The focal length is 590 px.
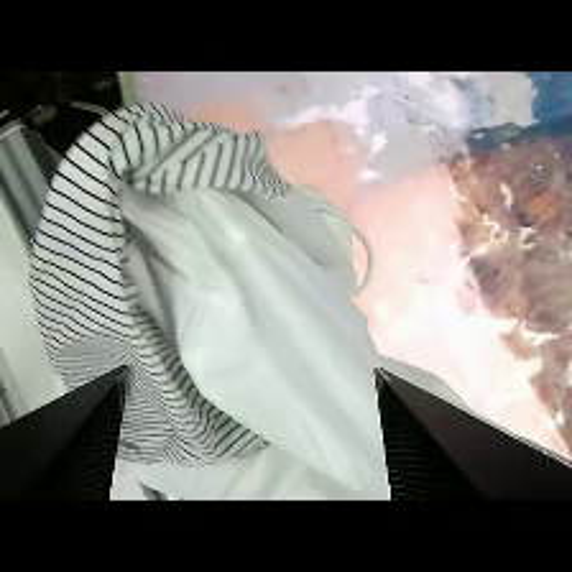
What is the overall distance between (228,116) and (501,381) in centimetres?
30.9

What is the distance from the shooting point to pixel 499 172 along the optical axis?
432 mm

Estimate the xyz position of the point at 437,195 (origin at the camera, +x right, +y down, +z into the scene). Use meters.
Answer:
(0.145, -0.093, 0.448)

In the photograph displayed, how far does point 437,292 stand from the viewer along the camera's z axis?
0.435m

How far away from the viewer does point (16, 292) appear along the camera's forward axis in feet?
1.789

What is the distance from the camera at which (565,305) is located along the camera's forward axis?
40.7cm

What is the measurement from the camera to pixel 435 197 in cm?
44.8

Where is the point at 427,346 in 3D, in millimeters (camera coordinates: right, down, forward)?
(132, 21, 431)

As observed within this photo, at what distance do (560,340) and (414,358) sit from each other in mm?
97

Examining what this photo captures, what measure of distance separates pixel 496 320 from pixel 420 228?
0.089m

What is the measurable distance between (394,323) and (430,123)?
15.9 cm

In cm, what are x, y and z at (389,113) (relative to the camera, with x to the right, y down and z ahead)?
(11.3, -16.2, 46.7)

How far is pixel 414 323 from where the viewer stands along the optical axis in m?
0.436

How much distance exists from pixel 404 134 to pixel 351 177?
2.07 inches

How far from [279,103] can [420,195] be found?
144 mm

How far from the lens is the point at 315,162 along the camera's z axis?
0.480 metres

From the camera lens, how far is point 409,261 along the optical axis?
445 millimetres

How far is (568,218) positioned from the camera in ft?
1.348
